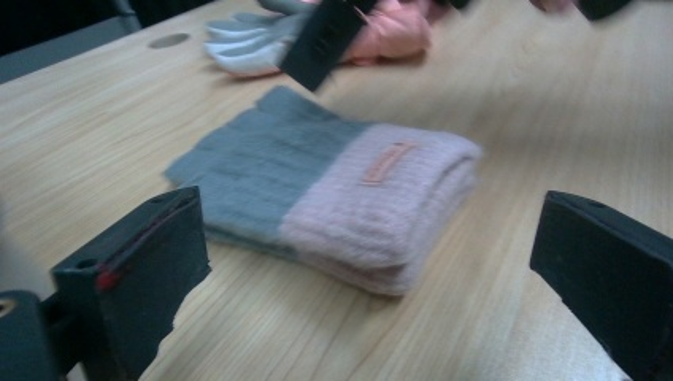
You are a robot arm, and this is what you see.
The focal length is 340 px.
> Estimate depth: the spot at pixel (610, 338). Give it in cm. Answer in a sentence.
It's 7.0 cm away.
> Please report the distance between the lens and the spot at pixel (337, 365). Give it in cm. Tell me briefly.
Depth: 11.9 cm.
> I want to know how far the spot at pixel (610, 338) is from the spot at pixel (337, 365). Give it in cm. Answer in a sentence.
I'd say 8.0 cm.
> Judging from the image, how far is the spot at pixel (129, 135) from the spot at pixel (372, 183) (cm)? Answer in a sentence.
I get 21.0 cm.
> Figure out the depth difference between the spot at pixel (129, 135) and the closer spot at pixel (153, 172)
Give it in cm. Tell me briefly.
Around 3.9 cm deeper.
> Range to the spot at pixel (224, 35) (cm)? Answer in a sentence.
It's about 32.4 cm away.
